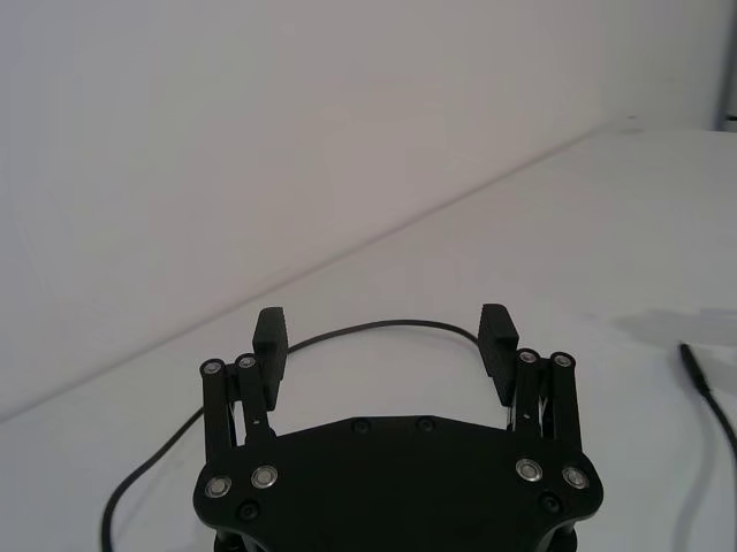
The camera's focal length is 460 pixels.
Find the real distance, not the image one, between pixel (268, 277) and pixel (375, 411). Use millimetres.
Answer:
229 millimetres
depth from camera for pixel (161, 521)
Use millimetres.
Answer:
277 millimetres
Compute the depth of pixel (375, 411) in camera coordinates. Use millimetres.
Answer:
318 millimetres
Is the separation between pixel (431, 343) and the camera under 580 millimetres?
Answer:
yes
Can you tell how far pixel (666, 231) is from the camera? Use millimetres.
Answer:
433 millimetres
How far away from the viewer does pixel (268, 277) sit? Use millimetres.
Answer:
493 millimetres
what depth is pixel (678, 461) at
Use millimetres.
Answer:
237 millimetres
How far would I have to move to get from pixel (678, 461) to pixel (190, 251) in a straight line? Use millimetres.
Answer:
407 millimetres
